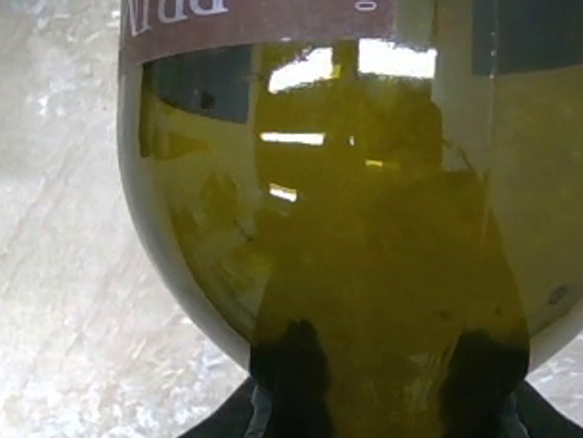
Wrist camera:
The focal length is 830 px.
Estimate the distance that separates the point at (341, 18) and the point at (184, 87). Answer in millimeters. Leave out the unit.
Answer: 19
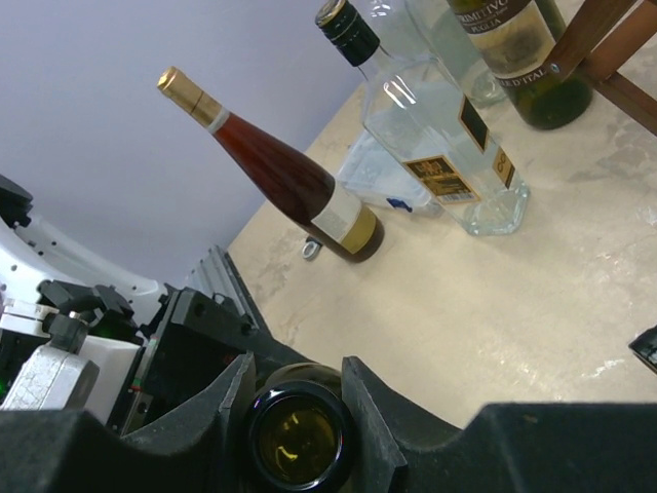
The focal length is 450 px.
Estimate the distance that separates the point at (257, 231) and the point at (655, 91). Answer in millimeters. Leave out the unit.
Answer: 627
